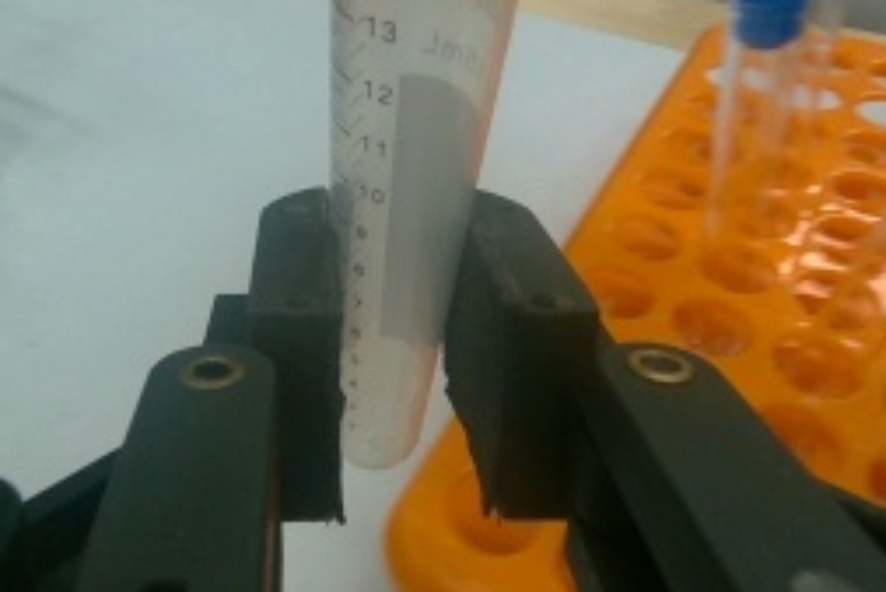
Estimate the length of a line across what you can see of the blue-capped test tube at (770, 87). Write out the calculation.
Real size: about 1.9 cm
Edge pixels: (718, 82), (812, 91)
Apparent size = sqrt((812 - 718)^2 + (91 - 82)^2) = 94 px
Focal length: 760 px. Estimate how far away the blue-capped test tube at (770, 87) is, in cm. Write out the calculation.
Distance from the camera = focal length * real size / apparent size = 760 * 1.9 / 94 = 15.4 cm
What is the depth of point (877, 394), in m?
0.160
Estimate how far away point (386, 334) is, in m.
0.095
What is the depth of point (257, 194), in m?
0.303
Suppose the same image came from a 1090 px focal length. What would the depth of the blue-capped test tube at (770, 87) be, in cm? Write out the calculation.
Distance from the camera = focal length * real size / apparent size = 1090 * 1.9 / 94 = 22.0 cm
